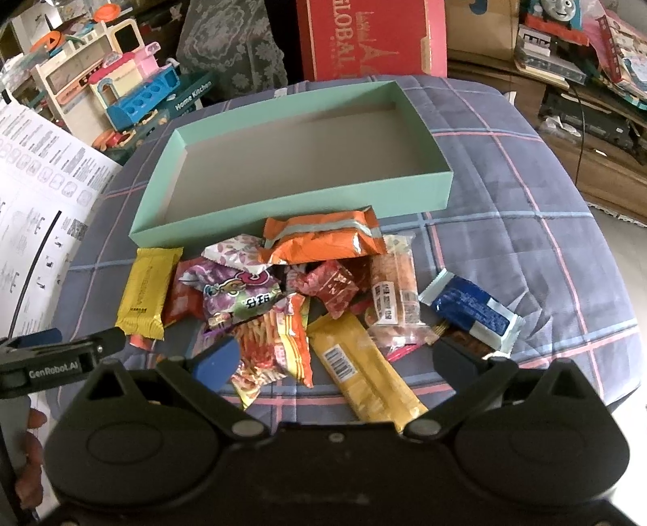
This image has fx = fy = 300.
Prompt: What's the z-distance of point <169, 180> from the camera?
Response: 406 mm.

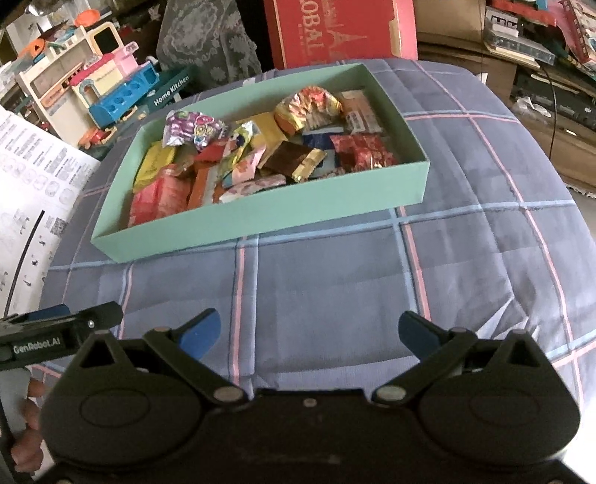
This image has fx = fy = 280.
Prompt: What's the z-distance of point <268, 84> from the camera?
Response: 363 mm.

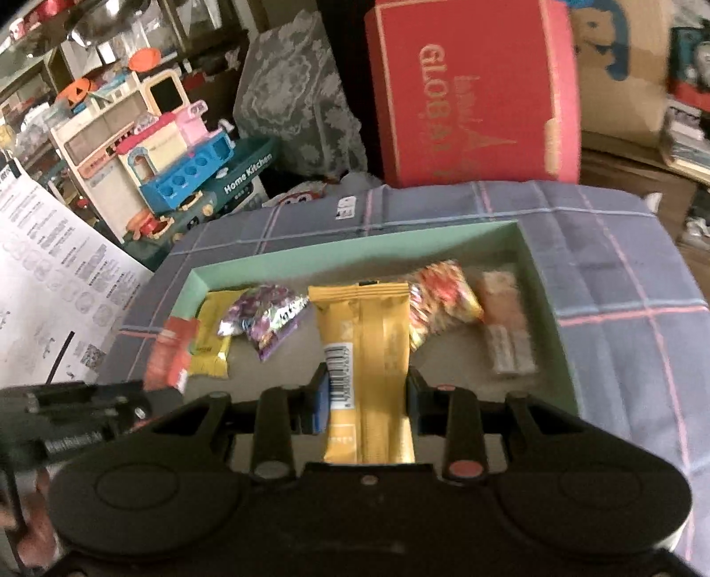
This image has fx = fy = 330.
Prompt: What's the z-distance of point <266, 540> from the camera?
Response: 38 mm.

